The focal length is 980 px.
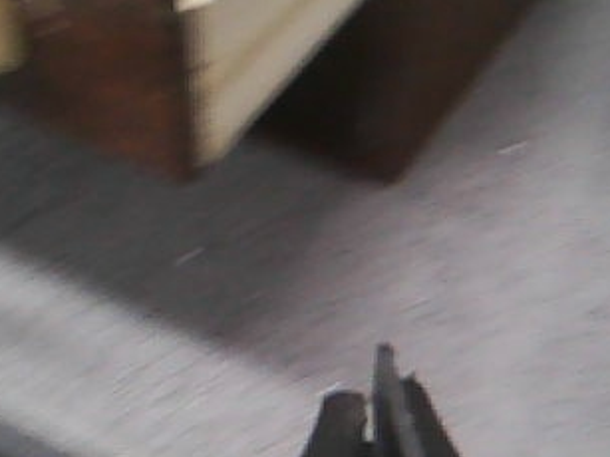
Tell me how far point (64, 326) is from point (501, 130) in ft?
0.769

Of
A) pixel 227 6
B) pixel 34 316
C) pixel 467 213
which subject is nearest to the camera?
pixel 227 6

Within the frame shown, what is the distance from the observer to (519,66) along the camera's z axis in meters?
0.534

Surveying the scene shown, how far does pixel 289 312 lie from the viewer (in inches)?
16.23

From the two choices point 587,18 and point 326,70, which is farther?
point 587,18

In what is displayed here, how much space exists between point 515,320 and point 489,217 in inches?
2.43

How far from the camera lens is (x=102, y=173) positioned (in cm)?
47.1

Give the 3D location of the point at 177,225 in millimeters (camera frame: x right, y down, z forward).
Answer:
(-57, -1, 447)

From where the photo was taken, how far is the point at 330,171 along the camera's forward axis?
472mm

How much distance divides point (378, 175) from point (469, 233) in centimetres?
5.2

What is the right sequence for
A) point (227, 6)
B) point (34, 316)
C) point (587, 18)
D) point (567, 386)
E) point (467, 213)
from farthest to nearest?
point (587, 18), point (467, 213), point (34, 316), point (567, 386), point (227, 6)

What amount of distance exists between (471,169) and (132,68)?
0.777ft

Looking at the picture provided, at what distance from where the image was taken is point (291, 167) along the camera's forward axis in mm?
474

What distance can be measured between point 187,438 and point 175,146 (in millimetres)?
131

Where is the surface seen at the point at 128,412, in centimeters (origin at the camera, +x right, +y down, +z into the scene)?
(-6.7, 7.0, 38.1)

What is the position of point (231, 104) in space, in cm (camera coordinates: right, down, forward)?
(-2.3, -3.9, 31.1)

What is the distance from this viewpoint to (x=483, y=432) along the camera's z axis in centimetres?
37.1

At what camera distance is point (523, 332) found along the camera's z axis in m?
0.404

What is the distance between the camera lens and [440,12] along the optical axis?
43.0cm

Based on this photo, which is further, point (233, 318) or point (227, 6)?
point (233, 318)

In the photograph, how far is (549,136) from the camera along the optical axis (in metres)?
0.493

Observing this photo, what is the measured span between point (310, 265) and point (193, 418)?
0.290 feet

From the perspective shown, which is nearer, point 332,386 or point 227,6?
point 227,6
